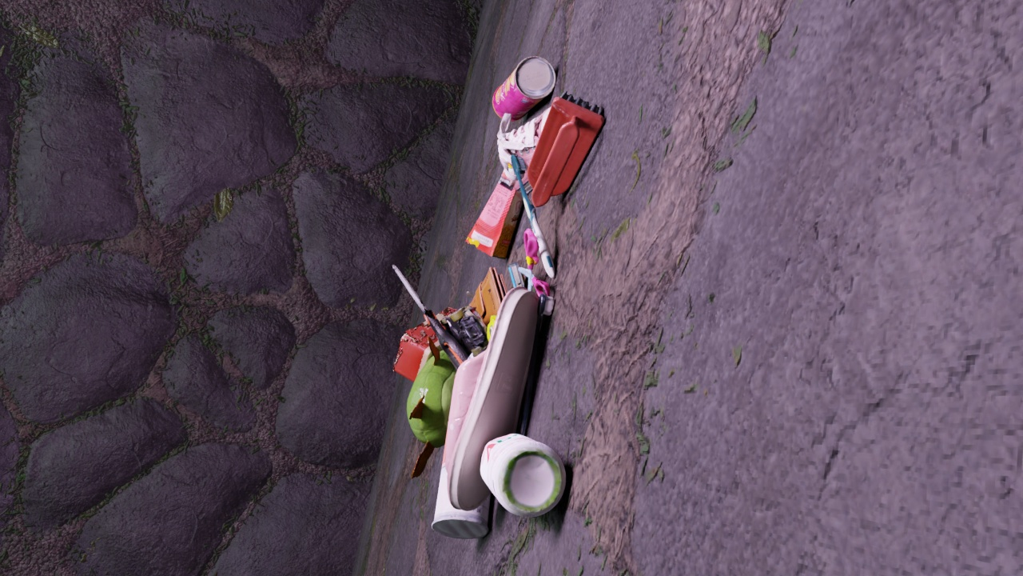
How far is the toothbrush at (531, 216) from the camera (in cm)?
93.8
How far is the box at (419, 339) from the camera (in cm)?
132.4
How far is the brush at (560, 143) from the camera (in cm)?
89.4
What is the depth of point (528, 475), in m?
0.716
